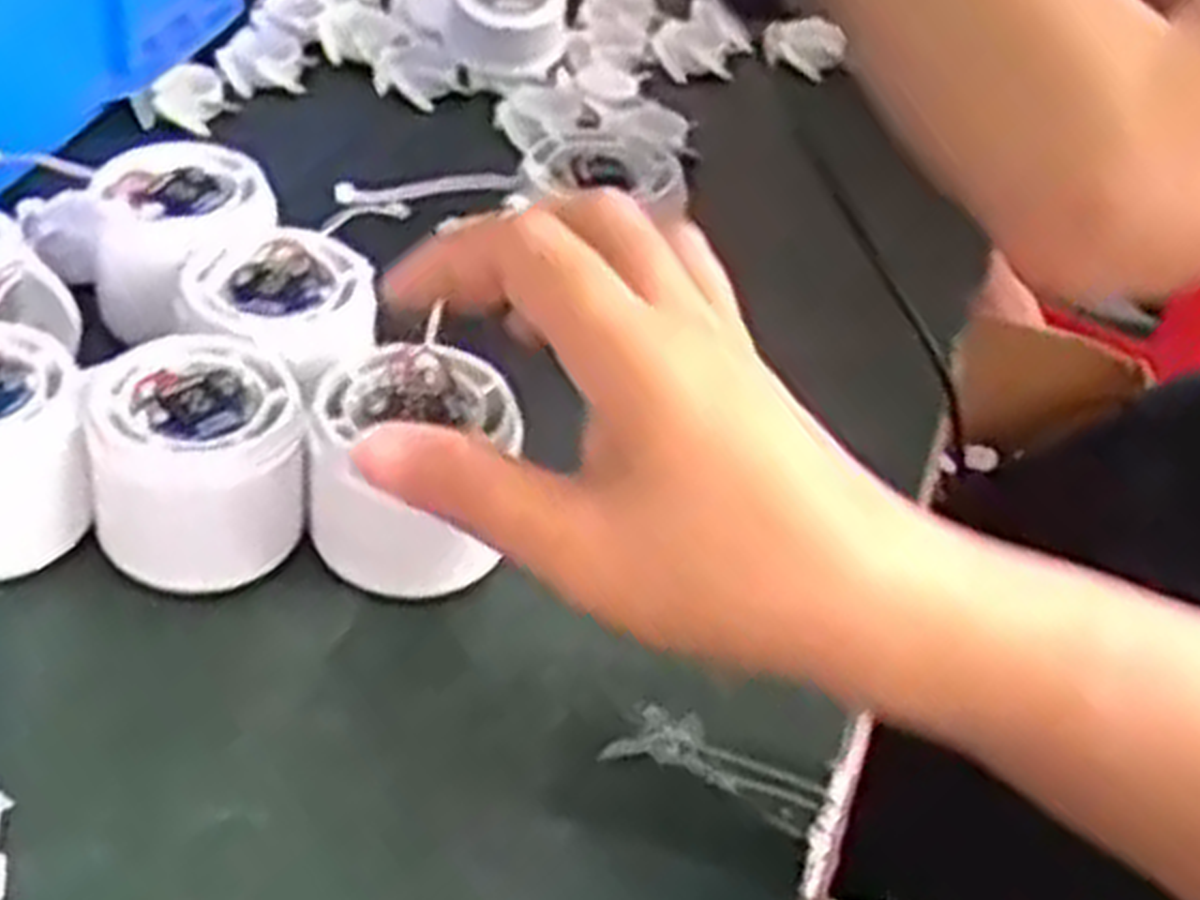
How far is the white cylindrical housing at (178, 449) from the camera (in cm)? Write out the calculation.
Edges: (192, 334), (192, 595)
True size ≈ 7.4 cm
Apparent size = 595 − 334 = 261 px
Focal length ≈ 1590 px
Depth = focal length × true size / apparent size = 1590 × 7.4 / 261 = 45.1 cm
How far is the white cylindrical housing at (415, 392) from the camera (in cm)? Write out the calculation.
Edges: (415, 342), (415, 602)
True size ≈ 7.4 cm
Apparent size = 602 − 342 = 260 px
Depth = focal length × true size / apparent size = 1590 × 7.4 / 260 = 45.3 cm
